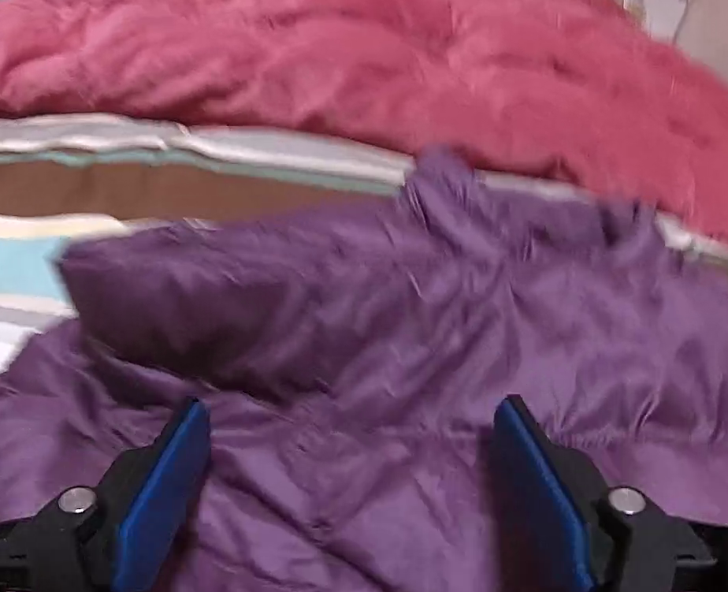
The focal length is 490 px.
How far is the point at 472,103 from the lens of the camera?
1.461 ft

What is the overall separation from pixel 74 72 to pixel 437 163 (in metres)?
0.349

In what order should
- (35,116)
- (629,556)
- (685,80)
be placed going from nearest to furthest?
(629,556), (35,116), (685,80)

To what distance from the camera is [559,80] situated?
1.765ft

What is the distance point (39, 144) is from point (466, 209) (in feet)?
0.888

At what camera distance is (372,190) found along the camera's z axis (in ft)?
0.926

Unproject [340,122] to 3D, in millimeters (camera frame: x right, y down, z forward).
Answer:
(-20, -150, 403)

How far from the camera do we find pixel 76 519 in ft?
0.200

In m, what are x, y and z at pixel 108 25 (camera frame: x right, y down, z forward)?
(-0.269, -0.285, 0.403)

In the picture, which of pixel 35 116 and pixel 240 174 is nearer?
pixel 240 174

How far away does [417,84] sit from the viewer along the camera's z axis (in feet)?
1.462

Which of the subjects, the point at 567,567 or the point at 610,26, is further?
the point at 610,26

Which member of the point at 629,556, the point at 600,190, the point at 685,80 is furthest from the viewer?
the point at 685,80

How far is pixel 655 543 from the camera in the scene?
5.7 centimetres

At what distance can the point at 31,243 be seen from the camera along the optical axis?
20.9 cm

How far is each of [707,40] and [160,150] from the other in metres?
2.635

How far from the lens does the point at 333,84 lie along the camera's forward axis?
1.323 feet

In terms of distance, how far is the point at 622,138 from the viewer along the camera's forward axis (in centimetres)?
49.5

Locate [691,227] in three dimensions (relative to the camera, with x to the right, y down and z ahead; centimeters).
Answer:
(40.5, -8.1, 49.7)

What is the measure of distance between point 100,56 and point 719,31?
2.575 meters

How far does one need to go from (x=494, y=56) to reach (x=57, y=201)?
54.9cm

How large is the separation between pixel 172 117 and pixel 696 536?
1.439 ft

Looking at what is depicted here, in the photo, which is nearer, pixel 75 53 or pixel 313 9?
pixel 75 53
